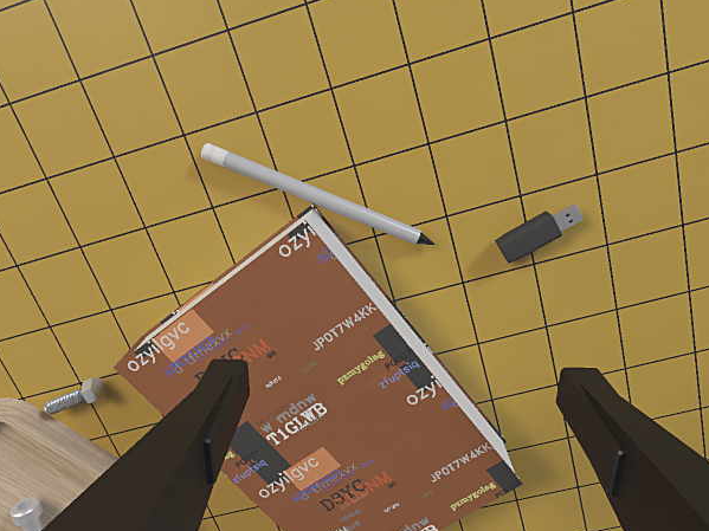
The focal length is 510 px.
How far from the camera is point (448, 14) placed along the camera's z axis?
22.3cm

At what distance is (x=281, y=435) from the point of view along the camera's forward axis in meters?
0.258

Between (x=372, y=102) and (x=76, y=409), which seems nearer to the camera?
(x=372, y=102)

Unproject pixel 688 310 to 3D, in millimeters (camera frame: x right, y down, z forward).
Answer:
(173, 23, 266)

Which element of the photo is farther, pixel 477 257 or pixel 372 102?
pixel 477 257

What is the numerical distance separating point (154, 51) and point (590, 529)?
0.360 meters

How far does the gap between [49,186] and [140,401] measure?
0.127 m

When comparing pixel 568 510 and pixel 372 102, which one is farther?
pixel 568 510

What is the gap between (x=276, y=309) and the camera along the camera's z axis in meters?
0.235

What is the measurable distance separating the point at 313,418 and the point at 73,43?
8.13 inches

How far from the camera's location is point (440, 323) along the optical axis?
272 millimetres

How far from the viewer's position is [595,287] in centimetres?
26.3

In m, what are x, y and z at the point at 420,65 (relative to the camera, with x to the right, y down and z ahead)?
(0.030, -0.090, 0.230)

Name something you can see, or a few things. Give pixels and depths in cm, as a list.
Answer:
- bolt (78, 396): 28.2 cm
- tray (27, 466): 30.7 cm
- book (328, 396): 25.0 cm
- plug (536, 232): 24.4 cm
- pen (314, 194): 24.3 cm

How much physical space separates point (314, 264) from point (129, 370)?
106 mm

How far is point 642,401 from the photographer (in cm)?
28.5

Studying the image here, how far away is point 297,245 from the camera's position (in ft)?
0.736

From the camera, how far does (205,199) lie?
0.253 meters
